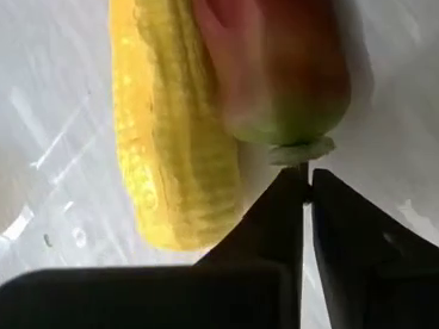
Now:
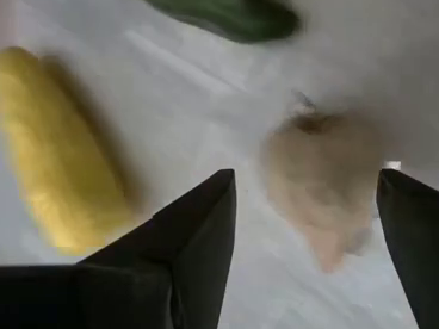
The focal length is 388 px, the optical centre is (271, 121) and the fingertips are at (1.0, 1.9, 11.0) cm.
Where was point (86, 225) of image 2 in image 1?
[198, 229]
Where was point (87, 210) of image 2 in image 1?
[206, 208]
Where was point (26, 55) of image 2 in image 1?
out of view
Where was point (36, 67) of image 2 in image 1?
out of view
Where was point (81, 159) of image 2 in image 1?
[213, 127]
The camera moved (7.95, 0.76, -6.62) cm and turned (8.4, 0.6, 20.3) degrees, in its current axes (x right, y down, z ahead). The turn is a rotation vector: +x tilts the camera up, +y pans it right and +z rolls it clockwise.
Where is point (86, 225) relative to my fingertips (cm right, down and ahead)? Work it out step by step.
In image 1: (198, 229)
Lens distortion: small
Without the rotation = (198, 229) rotated by (-8.4, -0.6, -20.3) degrees = (244, 313)
Shift in x = 244 - 86 = 158 px
Pixels from centre = 244 - 271 = -27 px
Depth = (focal length * move right - pixels from centre * move ahead) / shift = (388 * 7.95 - (-27) * (-6.62)) / 158 = (3084.6 - 178.74) / 158 = 2905.86 / 158 = 18.4 cm
Right of the camera = (x - centre x) * depth / focal length = (86 - 271) * 18.4 / 388 = -8.8 cm
Down from the camera = (y - centre y) * depth / focal length = (225 - 121) * 18.4 / 388 = 4.9 cm
From the fingertips = (right, down, depth) - fingertips = (-8.8, 4.9, 18.4) - (1.0, 1.9, 11.0) = (-9.8, 3.0, 7.4) cm
Would closing now pinch that exact spot? no
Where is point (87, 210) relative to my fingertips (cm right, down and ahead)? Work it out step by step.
In image 1: (206, 208)
Lens distortion: small
Without the rotation = (206, 208) rotated by (-8.4, -0.6, -20.3) degrees = (245, 288)
Shift in x = 245 - 87 = 158 px
Pixels from centre = 245 - 271 = -26 px
Depth = (focal length * move right - pixels from centre * move ahead) / shift = (388 * 7.95 - (-26) * (-6.62)) / 158 = (3084.6 - 172.12) / 158 = 2912.48 / 158 = 18.4 cm
Right of the camera = (x - centre x) * depth / focal length = (87 - 271) * 18.4 / 388 = -8.7 cm
Down from the camera = (y - centre y) * depth / focal length = (210 - 121) * 18.4 / 388 = 4.2 cm
From the fingertips = (right, down, depth) - fingertips = (-8.7, 4.2, 18.4) - (1.0, 1.9, 11.0) = (-9.7, 2.3, 7.4) cm
Would closing now pinch that exact spot? no
